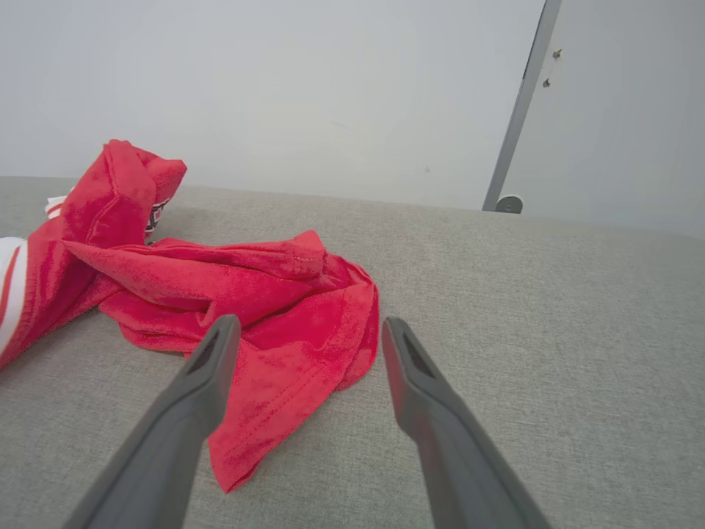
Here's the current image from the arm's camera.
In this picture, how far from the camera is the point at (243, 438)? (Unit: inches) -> Approximately 7 inches.
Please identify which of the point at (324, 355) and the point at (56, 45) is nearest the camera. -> The point at (324, 355).
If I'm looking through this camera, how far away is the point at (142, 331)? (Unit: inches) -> Approximately 8 inches.
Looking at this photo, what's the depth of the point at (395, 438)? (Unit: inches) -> Approximately 8 inches.
